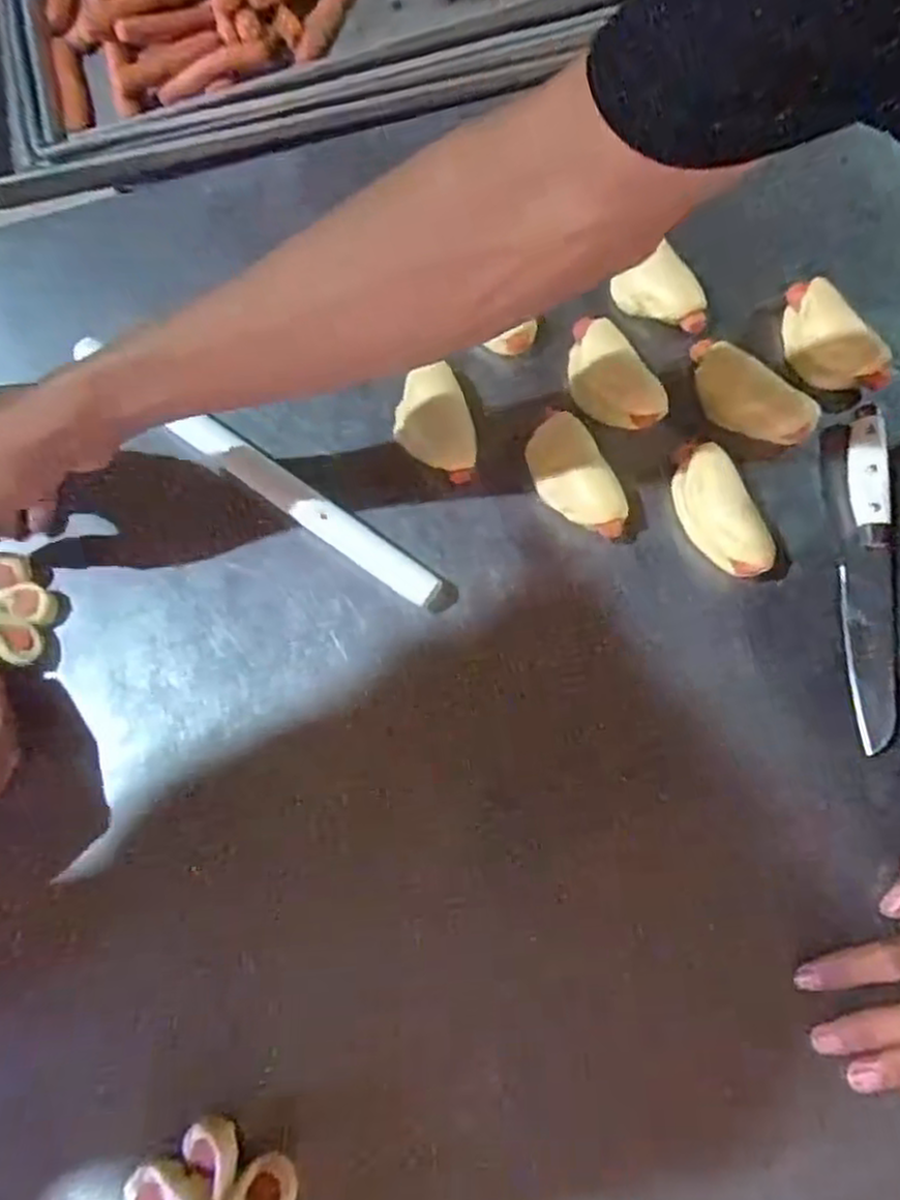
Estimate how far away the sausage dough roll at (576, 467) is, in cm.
49.4
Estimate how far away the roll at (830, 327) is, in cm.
51.8
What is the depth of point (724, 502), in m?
0.463
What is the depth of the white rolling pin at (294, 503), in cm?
50.7
